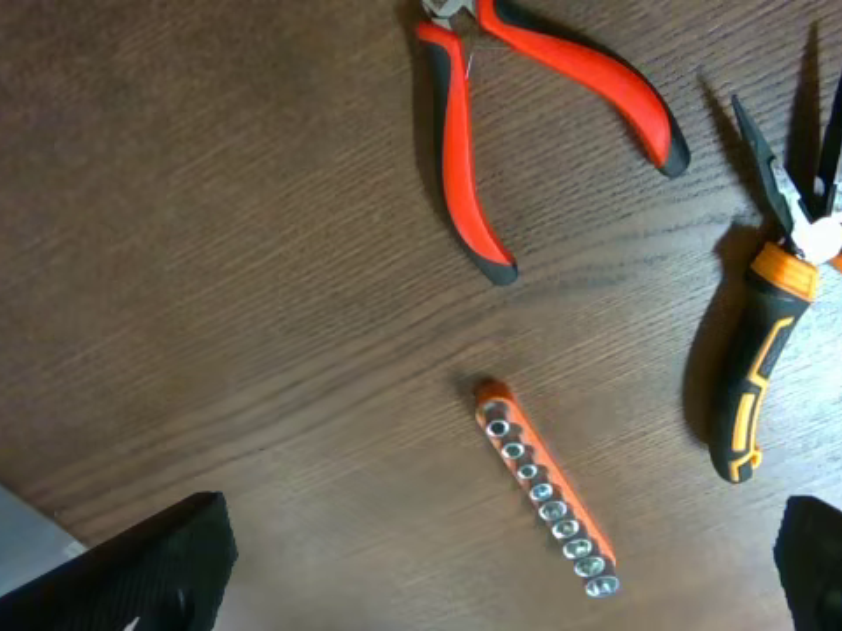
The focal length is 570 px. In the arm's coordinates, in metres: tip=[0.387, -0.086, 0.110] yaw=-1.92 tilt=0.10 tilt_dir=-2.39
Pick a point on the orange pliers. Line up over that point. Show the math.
Orange pliers: at (560, 49)
Spot straight below the gripper: (469, 258)
Gap right in the picture ≈ 0.026 m
Gap up in the picture ≈ 0.068 m
Picture right, in the arm's axes = (cos(yaw), sin(yaw)) = (cos(-1.92), sin(-1.92)) = (-0.342, -0.940)
Picture up, in the arm's axes = (-sin(yaw), cos(yaw)) = (0.940, -0.342)
Move = gap right × picture right + gap up × picture up = 0.026 × (-0.342, -0.940) + 0.068 × (0.940, -0.342) = (0.055, -0.048) m
New position = tip + move = (0.387, -0.086) + (0.055, -0.048) = (0.442, -0.134) m
Length of the move = √(0.055² + (-0.048)²) = 0.073 m
Lined up already (within 0.02 m)? 0.073 ≥ 0.02, so no
